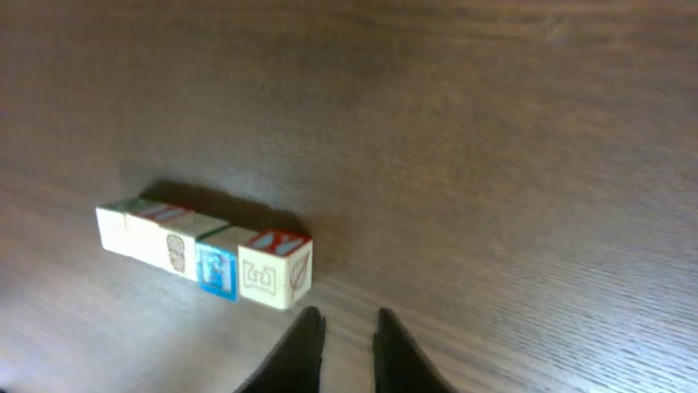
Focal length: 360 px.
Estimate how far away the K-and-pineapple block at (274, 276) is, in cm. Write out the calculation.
Real size ~ 4.2 cm
Edges: (274, 230), (274, 307)
Size in the image = 307 - 230 = 77 px
Distance from the camera = focal length * real size / size in the image = 360 * 4.2 / 77 = 19.6 cm
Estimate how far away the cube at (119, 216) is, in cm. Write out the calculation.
Real size ~ 3.7 cm
Edges: (103, 247), (130, 198)
Size in the image = sqrt((130 - 103)**2 + (247 - 198)**2) = 56 px
Distance from the camera = focal length * real size / size in the image = 360 * 3.7 / 56 = 23.8 cm
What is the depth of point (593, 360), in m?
0.15
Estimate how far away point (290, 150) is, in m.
0.20
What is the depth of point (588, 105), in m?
0.13
